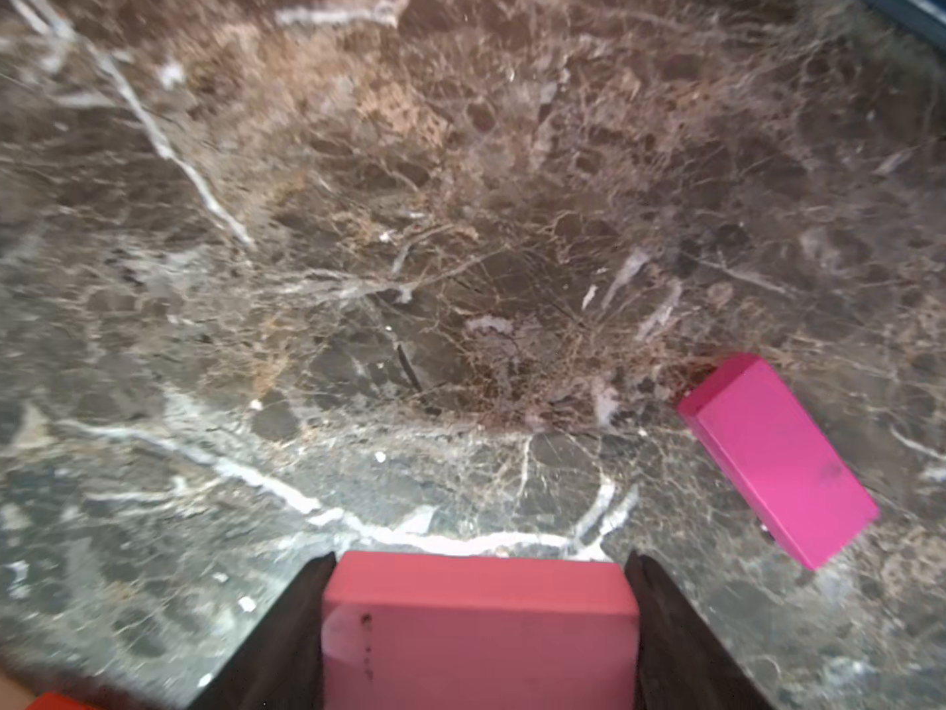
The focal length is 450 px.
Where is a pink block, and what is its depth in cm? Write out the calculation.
Location: (751, 423)
Opposite edges: (738, 490), (818, 429)
Span in pixels = √((818 - 738)² + (490 - 429)²) = 101 px
Real span ≈ 3.1 cm
Distance = focal length · real span / span in pixels = 450 · 3.1 / 101 = 13.8 cm
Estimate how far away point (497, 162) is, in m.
0.155
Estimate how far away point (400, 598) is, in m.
0.085
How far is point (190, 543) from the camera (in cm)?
15.5
